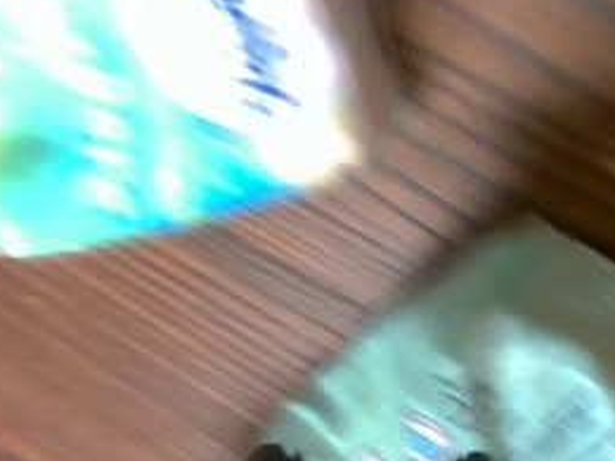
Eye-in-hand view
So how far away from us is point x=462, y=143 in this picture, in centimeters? approx. 12.5 cm
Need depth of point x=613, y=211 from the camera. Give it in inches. approx. 4.7 in
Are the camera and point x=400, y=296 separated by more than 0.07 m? yes
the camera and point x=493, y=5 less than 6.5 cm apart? no
